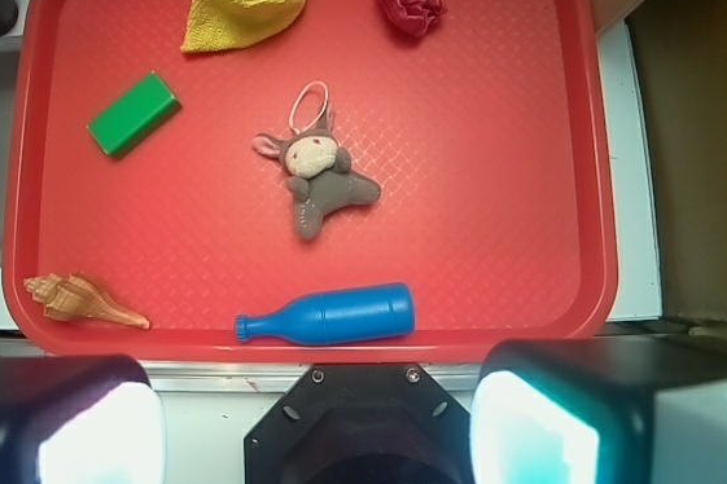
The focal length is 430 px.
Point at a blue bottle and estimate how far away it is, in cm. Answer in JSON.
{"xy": [328, 313], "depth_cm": 26.6}
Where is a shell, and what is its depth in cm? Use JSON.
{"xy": [80, 297], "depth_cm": 27.1}
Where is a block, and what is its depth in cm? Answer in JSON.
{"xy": [134, 113], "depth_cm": 29.6}
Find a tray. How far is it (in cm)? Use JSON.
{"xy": [585, 105], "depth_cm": 28.9}
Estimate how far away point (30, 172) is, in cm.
29.9
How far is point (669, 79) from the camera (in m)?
0.274
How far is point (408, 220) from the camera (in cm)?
29.3
